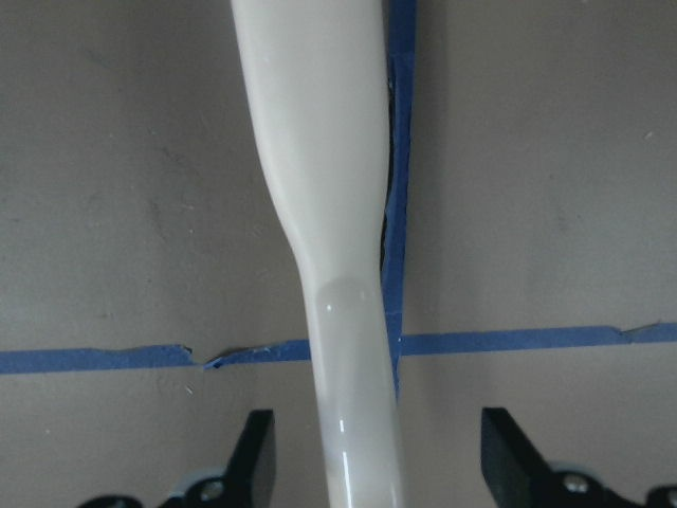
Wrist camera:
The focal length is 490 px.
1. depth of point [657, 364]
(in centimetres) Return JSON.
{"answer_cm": 23.4}
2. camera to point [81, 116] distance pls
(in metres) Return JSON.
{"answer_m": 0.174}
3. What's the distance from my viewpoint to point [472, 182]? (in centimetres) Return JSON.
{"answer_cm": 19.7}
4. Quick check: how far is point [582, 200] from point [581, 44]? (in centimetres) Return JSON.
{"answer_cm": 6.1}
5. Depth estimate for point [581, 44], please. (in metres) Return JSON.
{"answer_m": 0.187}
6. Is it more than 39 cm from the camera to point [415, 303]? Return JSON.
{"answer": false}
